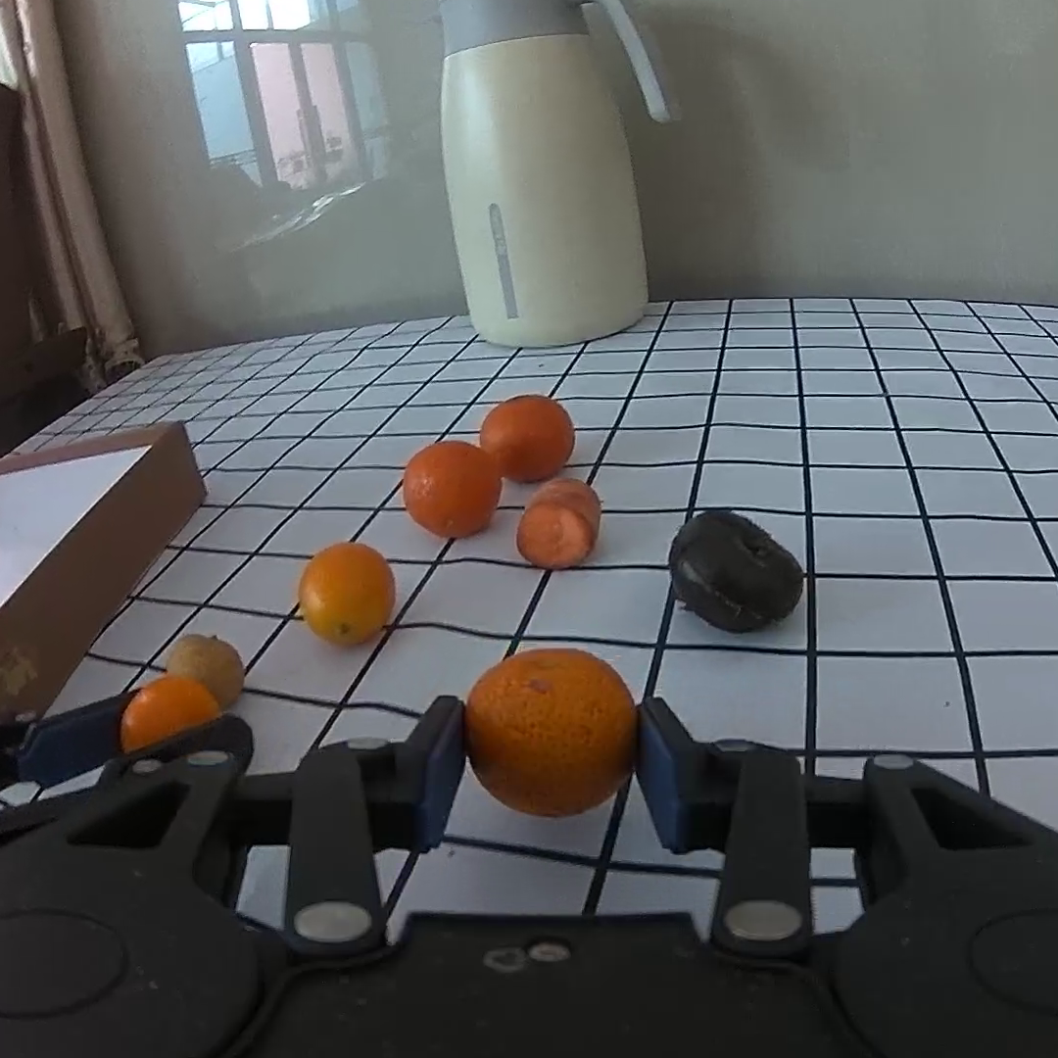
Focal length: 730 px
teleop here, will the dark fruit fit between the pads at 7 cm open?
Yes.

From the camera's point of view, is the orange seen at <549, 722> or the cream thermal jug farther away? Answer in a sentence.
Of the cream thermal jug and the orange seen at <549, 722>, the one with the larger depth is the cream thermal jug.

